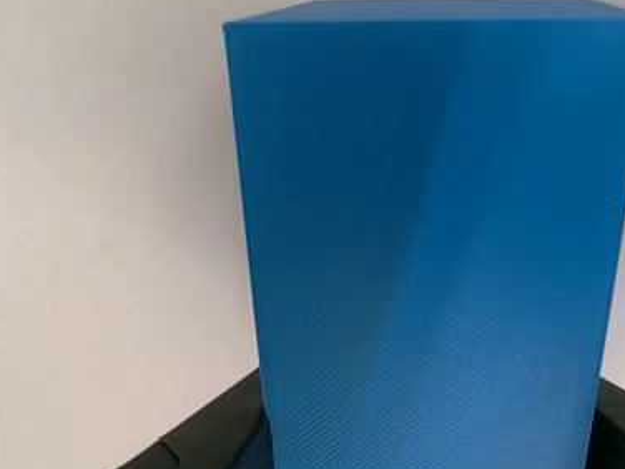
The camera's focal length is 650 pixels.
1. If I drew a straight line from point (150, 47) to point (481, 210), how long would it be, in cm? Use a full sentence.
The straight-line distance between point (150, 47) and point (481, 210) is 8.1 cm.
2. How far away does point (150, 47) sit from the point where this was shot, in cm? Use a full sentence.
The camera's distance to point (150, 47) comes out to 12.6 cm.
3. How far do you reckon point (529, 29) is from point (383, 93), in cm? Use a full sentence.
Measured point to point, point (529, 29) and point (383, 93) are 1.5 cm apart.
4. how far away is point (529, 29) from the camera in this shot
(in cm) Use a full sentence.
The estimated depth of point (529, 29) from the camera is 6.1 cm.
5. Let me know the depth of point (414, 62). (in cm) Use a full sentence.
In this image, the depth of point (414, 62) is roughly 6.4 cm.
